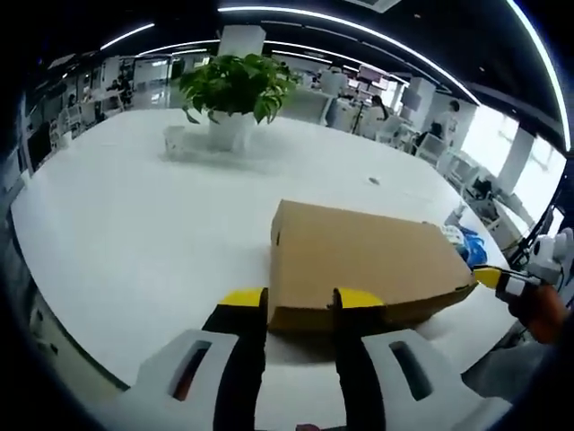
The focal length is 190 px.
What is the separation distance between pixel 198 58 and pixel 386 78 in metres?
4.94

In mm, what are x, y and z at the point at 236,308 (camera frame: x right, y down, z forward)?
(-30, 50, 83)

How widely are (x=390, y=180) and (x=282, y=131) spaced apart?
492 mm

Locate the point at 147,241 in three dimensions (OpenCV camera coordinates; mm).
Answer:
(-247, 56, 245)

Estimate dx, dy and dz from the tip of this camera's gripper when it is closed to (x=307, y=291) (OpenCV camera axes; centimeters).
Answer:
(1.2, 1.7, 1.9)

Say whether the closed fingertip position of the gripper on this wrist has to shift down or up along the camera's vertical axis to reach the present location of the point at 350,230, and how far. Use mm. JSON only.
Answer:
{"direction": "up", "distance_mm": 24}

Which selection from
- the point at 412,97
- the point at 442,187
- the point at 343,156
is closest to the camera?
the point at 343,156

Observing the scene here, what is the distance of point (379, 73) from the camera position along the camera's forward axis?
8.390 feet

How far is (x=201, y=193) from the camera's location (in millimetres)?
367

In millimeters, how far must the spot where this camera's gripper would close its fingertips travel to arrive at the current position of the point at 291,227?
90

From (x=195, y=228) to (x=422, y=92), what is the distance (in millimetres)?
6925

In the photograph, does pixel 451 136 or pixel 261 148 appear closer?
pixel 261 148

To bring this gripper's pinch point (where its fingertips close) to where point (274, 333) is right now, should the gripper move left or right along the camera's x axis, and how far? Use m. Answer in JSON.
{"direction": "left", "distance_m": 0.022}

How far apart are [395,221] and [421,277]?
0.346 feet

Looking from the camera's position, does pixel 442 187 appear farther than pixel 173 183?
Yes

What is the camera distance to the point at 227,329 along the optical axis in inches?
2.62

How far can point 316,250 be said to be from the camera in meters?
0.18

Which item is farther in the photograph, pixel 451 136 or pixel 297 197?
pixel 451 136

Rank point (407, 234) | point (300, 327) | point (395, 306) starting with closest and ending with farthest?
point (395, 306) < point (300, 327) < point (407, 234)

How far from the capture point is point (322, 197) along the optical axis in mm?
446

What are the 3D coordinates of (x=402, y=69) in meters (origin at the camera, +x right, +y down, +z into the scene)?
(3.547, -4.569, 4.295)

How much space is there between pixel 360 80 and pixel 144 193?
11.782 ft

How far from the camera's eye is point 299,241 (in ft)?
0.63

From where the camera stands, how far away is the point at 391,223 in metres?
0.25

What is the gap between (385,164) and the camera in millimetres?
752

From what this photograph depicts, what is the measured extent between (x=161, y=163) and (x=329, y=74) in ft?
8.91

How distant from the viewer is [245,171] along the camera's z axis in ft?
1.52
